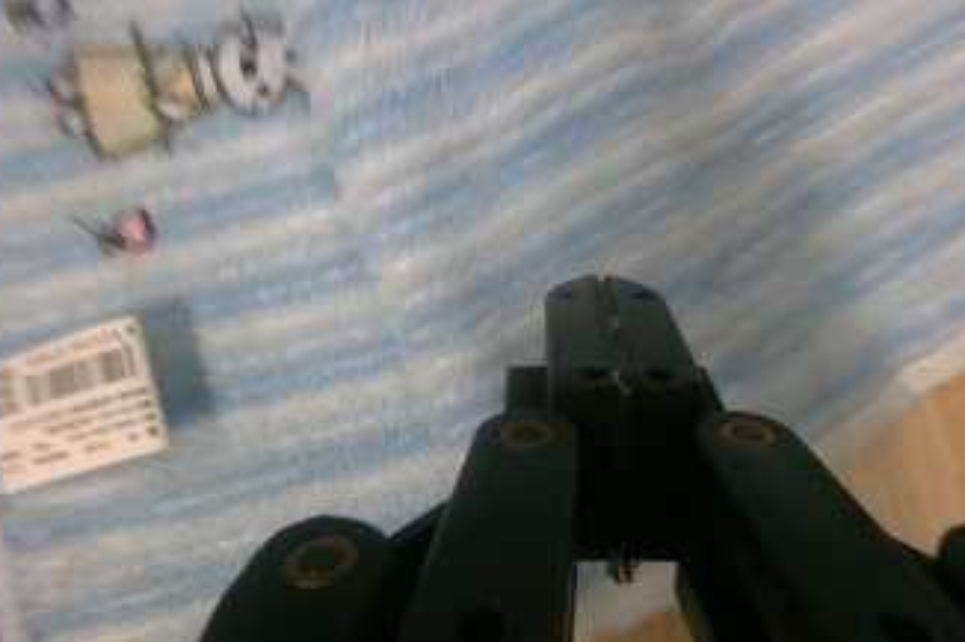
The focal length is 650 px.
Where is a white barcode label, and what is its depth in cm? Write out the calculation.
Position in the image: (66, 400)
Endpoints: (50, 340), (86, 468)
Size in the image = √((86 - 50)² + (468 - 340)²) = 133 px
Actual size ≈ 2.8 cm
Depth = focal length × actual size / size in the image = 650 × 2.8 / 133 = 13.7 cm
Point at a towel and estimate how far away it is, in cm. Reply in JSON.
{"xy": [797, 128], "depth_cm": 14.2}
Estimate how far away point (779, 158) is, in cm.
14.1
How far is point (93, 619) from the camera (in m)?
0.13
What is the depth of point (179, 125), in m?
0.13
